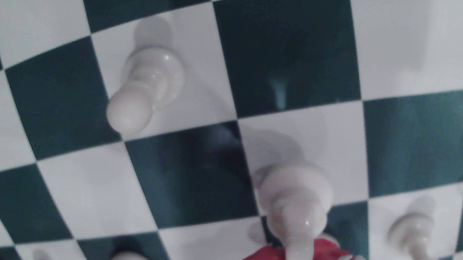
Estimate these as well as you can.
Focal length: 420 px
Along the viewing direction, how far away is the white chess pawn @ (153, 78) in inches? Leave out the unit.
4.1

